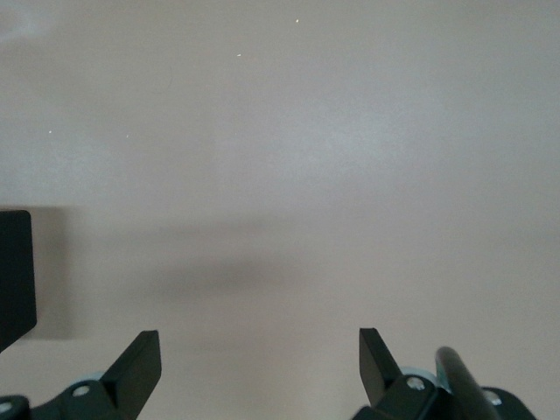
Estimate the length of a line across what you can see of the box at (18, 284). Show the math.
True size ≈ 22.1 cm
Opposite edges: (18, 210), (18, 339)
Size in pixels = 339 - 210 = 129 px
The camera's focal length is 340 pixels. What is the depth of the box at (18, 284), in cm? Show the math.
Depth = focal length × true size / size in pixels = 340 × 22.1 / 129 = 58.2 cm
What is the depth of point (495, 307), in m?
0.615
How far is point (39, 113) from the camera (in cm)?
59.5
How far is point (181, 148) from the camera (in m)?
0.596
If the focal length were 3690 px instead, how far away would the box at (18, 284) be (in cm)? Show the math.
Depth = focal length × true size / size in pixels = 3690 × 22.1 / 129 = 632.2 cm
